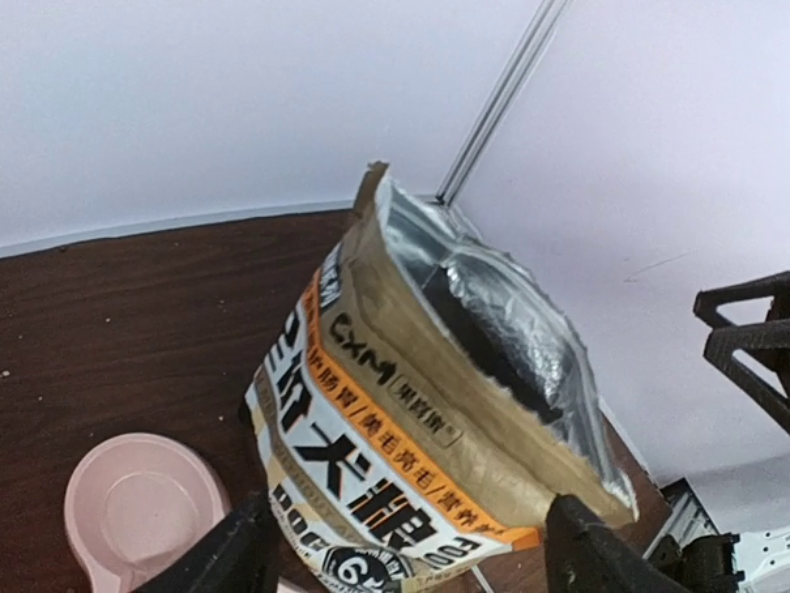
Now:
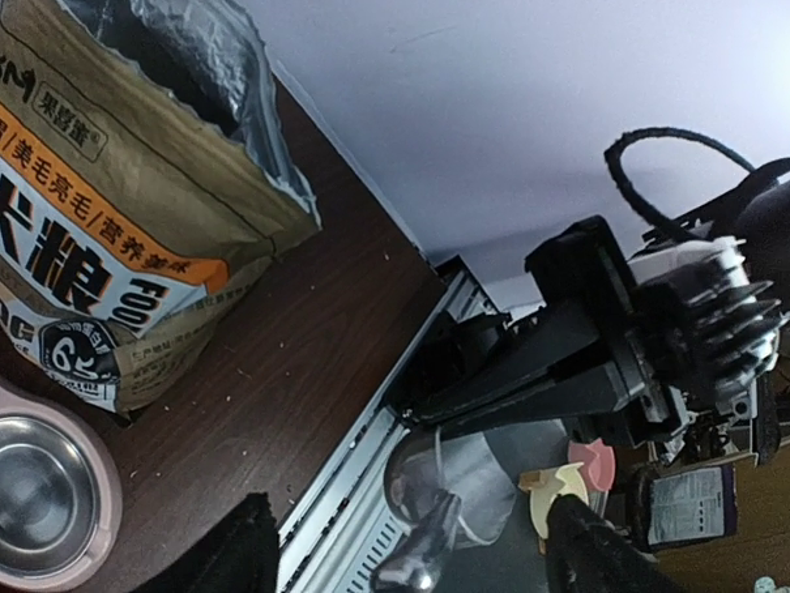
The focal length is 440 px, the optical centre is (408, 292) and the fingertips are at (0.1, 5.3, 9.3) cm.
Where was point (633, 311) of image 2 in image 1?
out of view
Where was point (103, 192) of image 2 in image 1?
[449, 472]
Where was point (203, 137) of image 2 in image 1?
[555, 450]
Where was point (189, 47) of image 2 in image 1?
[510, 337]
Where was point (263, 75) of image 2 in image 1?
[585, 377]
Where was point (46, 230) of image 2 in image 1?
[380, 487]
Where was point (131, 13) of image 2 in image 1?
[448, 292]
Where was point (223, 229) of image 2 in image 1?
[549, 511]
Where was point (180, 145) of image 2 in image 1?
[533, 452]
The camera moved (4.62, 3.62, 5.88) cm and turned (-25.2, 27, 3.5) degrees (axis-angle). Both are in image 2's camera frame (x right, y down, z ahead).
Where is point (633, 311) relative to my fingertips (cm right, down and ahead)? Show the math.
Match in image 1: out of view, so can't triangulate
Depth by eye: about 15.9 cm
Right of the camera: about 9.0 cm
Down from the camera: about 0.7 cm
Offset = (right, down, depth) - fingertips = (9.0, 0.7, 15.9) - (0.1, 5.3, 9.3) = (8.9, -4.6, 6.6) cm
Is that point where the fingertips would close? no
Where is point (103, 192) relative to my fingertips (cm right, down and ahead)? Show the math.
Match in image 1: (449, 472)
Lens distortion: too large to triangulate
Depth by eye: about 14.4 cm
Right of the camera: about -12.2 cm
Down from the camera: about -4.0 cm
Offset = (right, down, depth) - fingertips = (-12.2, -4.0, 14.4) - (0.1, 5.3, 9.3) = (-12.3, -9.3, 5.1) cm
Is that point where the fingertips would close? no
